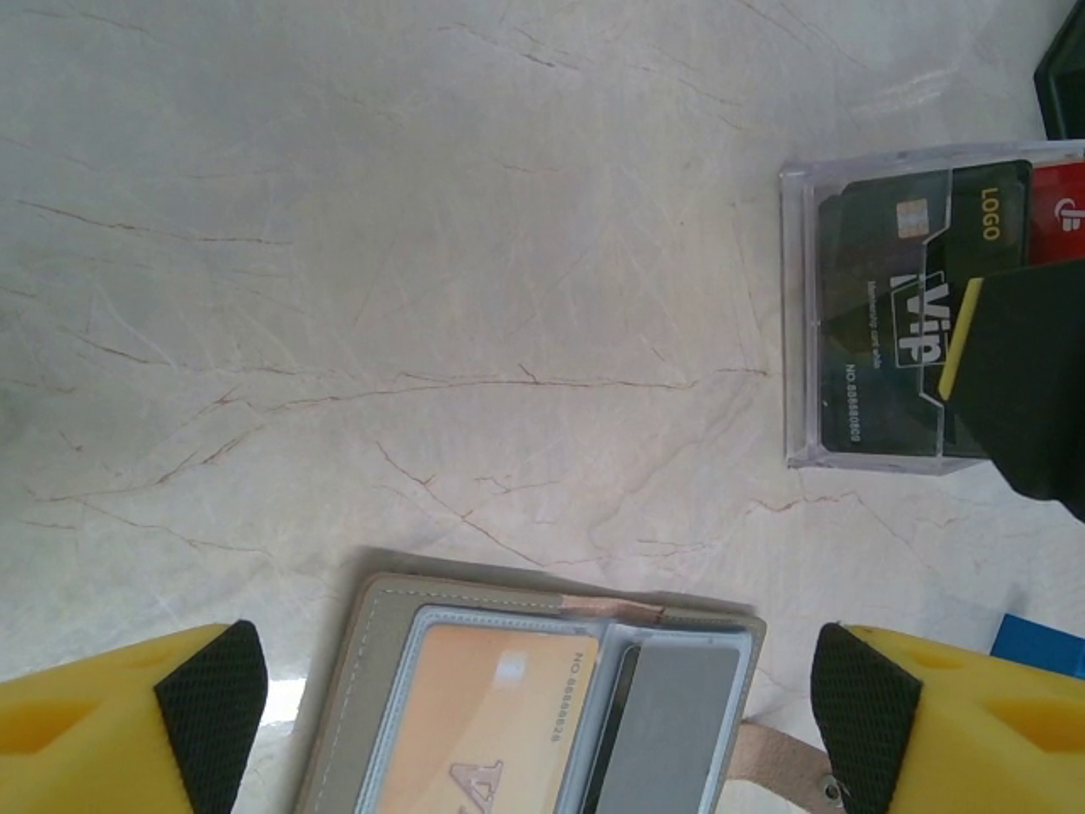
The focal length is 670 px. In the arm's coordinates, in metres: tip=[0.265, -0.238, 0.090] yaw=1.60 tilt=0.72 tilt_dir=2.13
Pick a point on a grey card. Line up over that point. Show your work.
Grey card: at (670, 731)
Spot straight below the gripper: (341, 536)
Gap right in the picture ~ 0.098 m
Gap up in the picture ~ -0.078 m
Picture right, in the arm's axes = (cos(yaw), sin(yaw)) = (cos(1.60), sin(1.60)) = (-0.029, 1.000)
Picture up, in the arm's axes = (-sin(yaw), cos(yaw)) = (-1.000, -0.029)
Move = gap right * picture right + gap up * picture up = 0.098 * (-0.029, 1.000) + (-0.078) * (-1.000, -0.029) = (0.075, 0.100) m
Target = tip + move = (0.265, -0.238) + (0.075, 0.100) = (0.340, -0.138) m
Distance to move = sqrt(0.075**2 + 0.100**2) = 0.125 m
Lined up before moving (within 0.02 m)? 0.125 >= 0.02, so no
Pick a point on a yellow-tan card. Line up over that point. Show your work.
Yellow-tan card: at (490, 713)
Spot straight below the gripper: (341, 536)
Gap right in the picture ~ 0.034 m
Gap up in the picture ~ -0.050 m
Picture right, in the arm's axes = (cos(yaw), sin(yaw)) = (cos(1.60), sin(1.60)) = (-0.029, 1.000)
Picture up, in the arm's axes = (-sin(yaw), cos(yaw)) = (-1.000, -0.029)
Move = gap right * picture right + gap up * picture up = 0.034 * (-0.029, 1.000) + (-0.050) * (-1.000, -0.029) = (0.049, 0.035) m
Target = tip + move = (0.265, -0.238) + (0.049, 0.035) = (0.314, -0.203) m
Distance to move = sqrt(0.049**2 + 0.035**2) = 0.060 m
Lined up before moving (within 0.02 m)? 0.060 >= 0.02, so no
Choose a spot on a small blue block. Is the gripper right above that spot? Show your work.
Small blue block: at (1034, 643)
Spot straight below the gripper: (341, 536)
Gap right in the picture ~ 0.384 m
Gap up in the picture ~ -0.128 m
Picture right, in the arm's axes = (cos(yaw), sin(yaw)) = (cos(1.60), sin(1.60)) = (-0.029, 1.000)
Picture up, in the arm's axes = (-sin(yaw), cos(yaw)) = (-1.000, -0.029)
Move = gap right * picture right + gap up * picture up = 0.384 * (-0.029, 1.000) + (-0.128) * (-1.000, -0.029) = (0.117, 0.388) m
Target = tip + move = (0.265, -0.238) + (0.117, 0.388) = (0.382, 0.150) m
Distance to move = sqrt(0.117**2 + 0.388**2) = 0.405 m
Lined up (within 0.02 m)? 0.405 >= 0.02, so no
